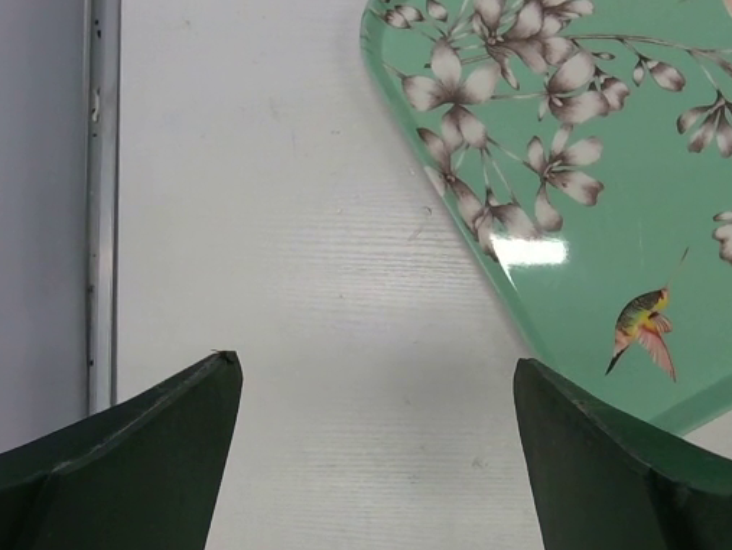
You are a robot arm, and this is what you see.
what is distance of the tray at [685, 168] to the camera -> around 31.8cm
i need the depth for the spot at [532, 501] -> around 32.5cm
How far back from the lens is the spot at [254, 83]? -> around 35.5cm
Quick one: depth of the spot at [475, 409]? -> around 33.1cm
From where this photo was taken, how far away is the spot at [719, 32]? -> around 31.8cm
Camera-to-spot at [106, 380] range? -> around 36.9cm
Using depth, how far is the spot at [532, 501] from the spot at [106, 380]? -> around 27.7cm
Quick one: depth of the spot at [404, 132]? -> around 33.1cm
